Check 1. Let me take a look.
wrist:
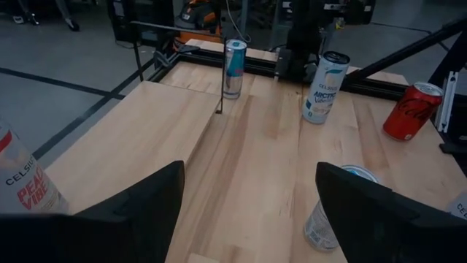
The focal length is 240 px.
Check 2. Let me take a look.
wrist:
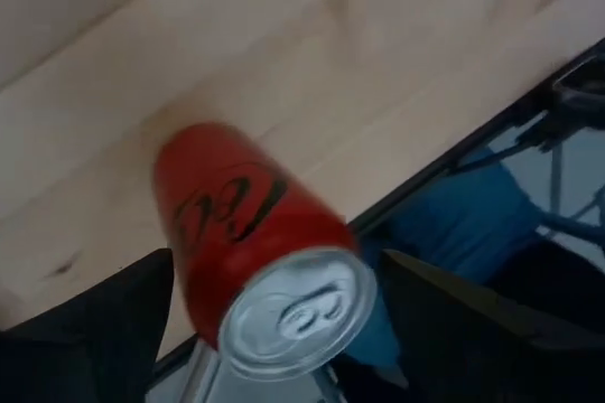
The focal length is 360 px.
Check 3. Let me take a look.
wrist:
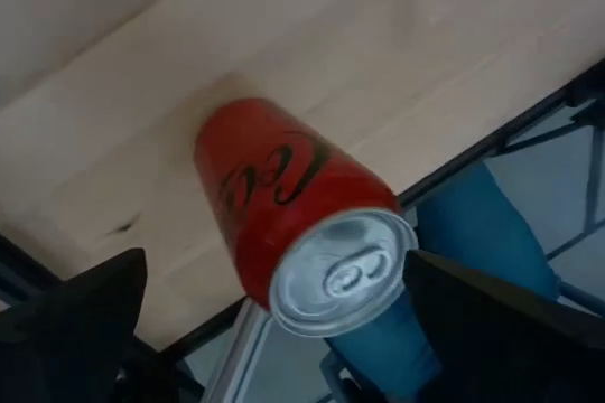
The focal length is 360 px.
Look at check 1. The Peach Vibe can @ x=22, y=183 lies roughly 26.5 cm from the fingertips.
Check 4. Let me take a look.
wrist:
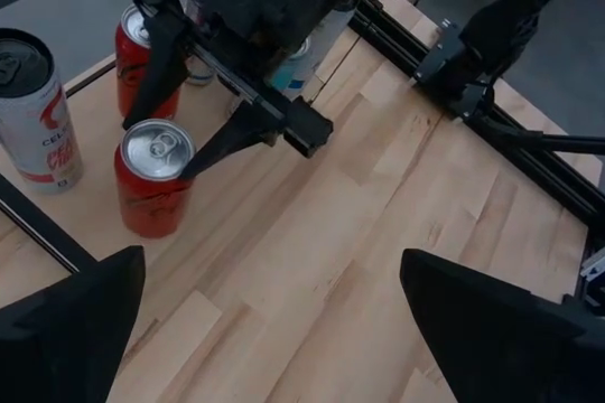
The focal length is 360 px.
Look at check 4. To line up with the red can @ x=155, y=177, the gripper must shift left.
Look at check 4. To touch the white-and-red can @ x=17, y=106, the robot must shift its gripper 16.3 cm left, 3.6 cm up and 14.5 cm forward.
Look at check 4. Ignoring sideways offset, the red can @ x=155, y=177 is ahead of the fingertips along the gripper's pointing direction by 15.9 cm.
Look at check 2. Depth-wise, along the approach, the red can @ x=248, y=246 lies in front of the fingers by 1.3 cm.
